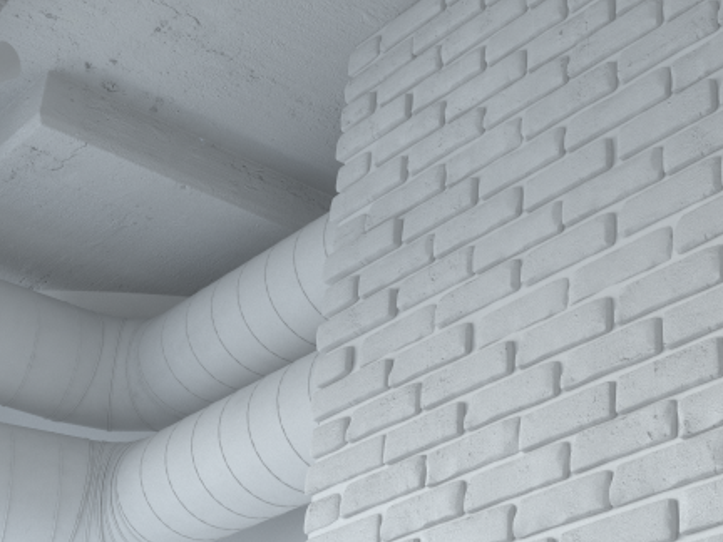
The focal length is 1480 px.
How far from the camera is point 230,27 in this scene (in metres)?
3.37

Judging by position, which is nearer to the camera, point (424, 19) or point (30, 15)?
point (424, 19)

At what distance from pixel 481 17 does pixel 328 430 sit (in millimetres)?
872

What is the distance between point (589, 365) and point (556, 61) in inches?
25.6

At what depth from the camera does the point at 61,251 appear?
13.4ft

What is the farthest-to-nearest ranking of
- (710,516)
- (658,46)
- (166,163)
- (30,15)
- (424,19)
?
1. (166,163)
2. (30,15)
3. (424,19)
4. (658,46)
5. (710,516)

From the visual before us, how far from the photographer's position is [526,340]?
248cm

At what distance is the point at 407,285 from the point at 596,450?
0.70m

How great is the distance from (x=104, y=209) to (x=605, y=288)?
1816 millimetres

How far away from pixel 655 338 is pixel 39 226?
7.10 feet

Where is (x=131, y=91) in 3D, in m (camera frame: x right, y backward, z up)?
(-0.54, -3.62, 0.43)

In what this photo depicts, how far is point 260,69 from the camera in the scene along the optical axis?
3498mm

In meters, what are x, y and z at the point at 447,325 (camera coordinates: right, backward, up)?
(0.16, -2.71, -0.10)

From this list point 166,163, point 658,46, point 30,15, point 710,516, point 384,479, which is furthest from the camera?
point 166,163

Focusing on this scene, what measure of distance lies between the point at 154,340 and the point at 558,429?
182 cm

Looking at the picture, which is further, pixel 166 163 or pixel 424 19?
pixel 166 163

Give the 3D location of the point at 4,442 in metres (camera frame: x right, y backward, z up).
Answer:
(-0.88, -3.84, -0.43)

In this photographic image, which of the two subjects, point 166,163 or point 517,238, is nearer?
point 517,238

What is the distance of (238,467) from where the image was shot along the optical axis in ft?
11.3

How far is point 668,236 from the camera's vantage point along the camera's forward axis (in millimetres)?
2292

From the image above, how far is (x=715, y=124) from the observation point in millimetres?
2275

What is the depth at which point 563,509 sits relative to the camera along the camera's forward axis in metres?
2.26

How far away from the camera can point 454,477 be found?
254 centimetres
